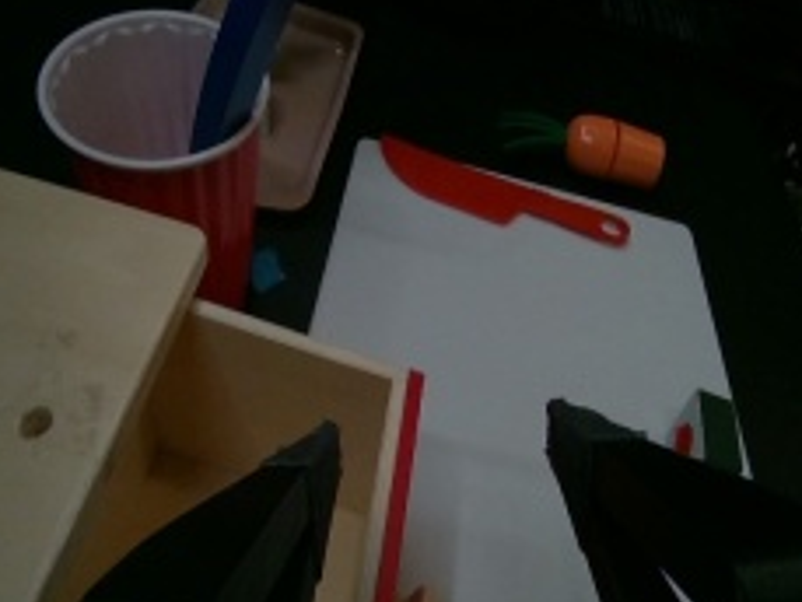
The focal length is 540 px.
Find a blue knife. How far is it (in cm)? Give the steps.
Pixel: (253, 19)
Opposite edges: (221, 24), (273, 45)
Span in pixels = √((273 − 221)² + (45 − 24)²) = 56 px
Physical span ≈ 2.0 cm
Depth = focal length × physical span / span in pixels = 540 × 2.0 / 56 = 19.3 cm
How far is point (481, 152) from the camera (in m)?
0.43
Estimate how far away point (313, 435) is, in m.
0.13
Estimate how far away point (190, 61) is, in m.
0.28
